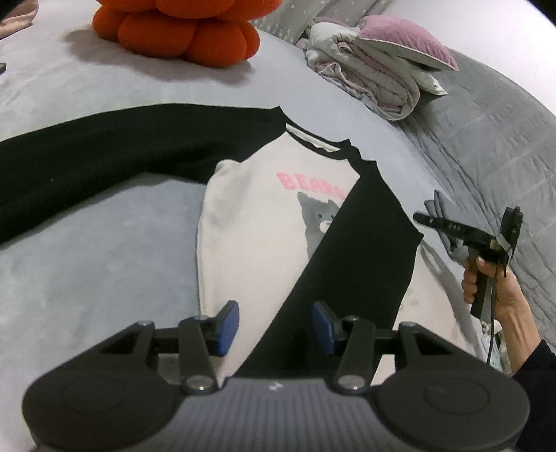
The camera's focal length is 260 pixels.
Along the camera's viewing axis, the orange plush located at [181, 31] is 0.29 metres out.
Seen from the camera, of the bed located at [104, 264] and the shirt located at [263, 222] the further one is the shirt.
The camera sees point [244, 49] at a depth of 0.40 metres.
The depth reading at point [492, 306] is 0.28 metres.
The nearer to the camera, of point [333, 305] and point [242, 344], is point [242, 344].
